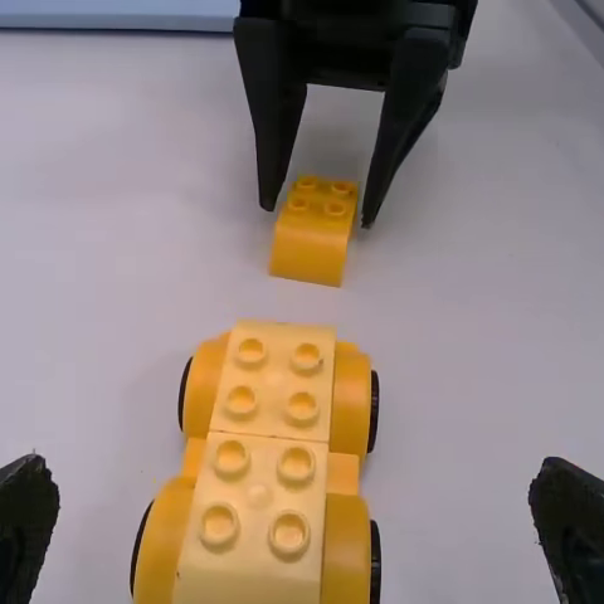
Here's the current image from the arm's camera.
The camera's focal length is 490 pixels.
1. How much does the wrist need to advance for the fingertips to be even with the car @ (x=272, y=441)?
1.1 inches
